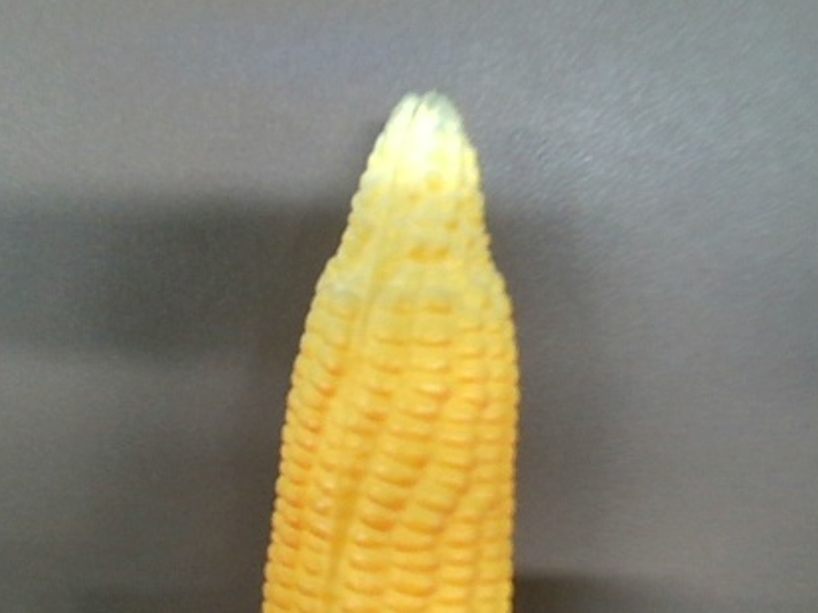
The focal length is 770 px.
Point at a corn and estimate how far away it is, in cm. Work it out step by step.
Location: (386, 604)
Endpoints: (279, 479), (513, 499)
Apparent span = √((513 − 279)² + (499 − 479)²) = 235 px
Physical span ≈ 4.1 cm
Distance from the camera = focal length × physical span / apparent span = 770 × 4.1 / 235 = 13.4 cm
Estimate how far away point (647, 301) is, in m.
0.15
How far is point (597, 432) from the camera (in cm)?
15.9
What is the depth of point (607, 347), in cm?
15.5
